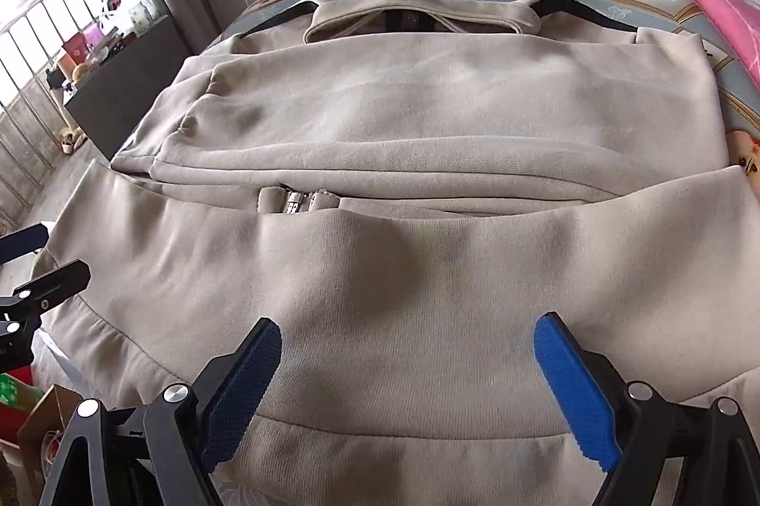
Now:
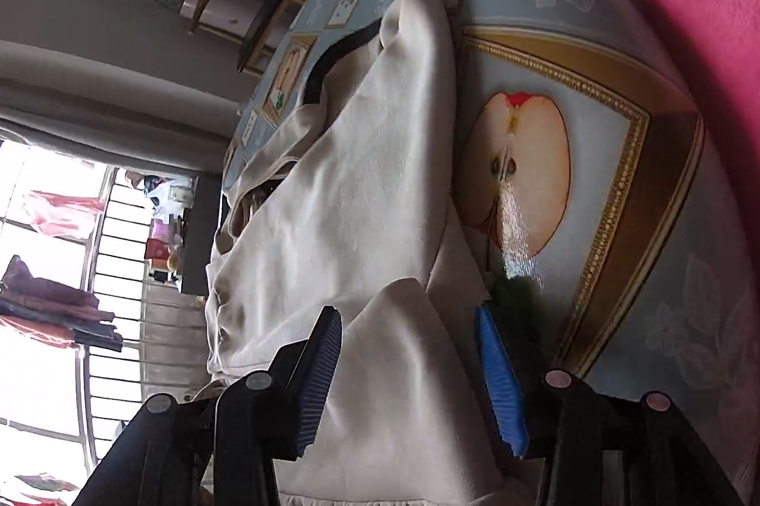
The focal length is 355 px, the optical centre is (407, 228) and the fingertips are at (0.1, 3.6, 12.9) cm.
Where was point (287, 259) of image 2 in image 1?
[449, 90]
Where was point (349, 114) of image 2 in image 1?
[602, 50]
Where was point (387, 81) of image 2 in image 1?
[654, 62]
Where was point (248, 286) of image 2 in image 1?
[296, 93]
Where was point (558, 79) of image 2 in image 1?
out of view
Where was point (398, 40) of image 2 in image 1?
[666, 51]
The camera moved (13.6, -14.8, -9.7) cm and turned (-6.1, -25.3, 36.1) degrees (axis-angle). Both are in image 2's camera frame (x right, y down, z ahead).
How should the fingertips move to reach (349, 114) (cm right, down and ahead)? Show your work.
In image 1: (602, 50)
Lens distortion: too large to triangulate
Estimated depth ≈ 21.8 cm
Right of the camera ≈ -3.7 cm
Down from the camera ≈ -7.3 cm
Offset = (right, down, depth) − fingertips = (-3.7, -7.3, 21.8) − (0.1, 3.6, 12.9) = (-3.8, -10.9, 8.9) cm
Would the fingertips close on that exact spot? no
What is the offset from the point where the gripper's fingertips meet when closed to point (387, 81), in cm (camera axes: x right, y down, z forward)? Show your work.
In image 1: (654, 62)
Lens distortion: too large to triangulate
Estimated depth ≈ 18.8 cm
Right of the camera ≈ -1.1 cm
Down from the camera ≈ -8.3 cm
Offset = (right, down, depth) − fingertips = (-1.1, -8.3, 18.8) − (0.1, 3.6, 12.9) = (-1.2, -11.9, 5.9) cm
Would the fingertips close on that exact spot? no
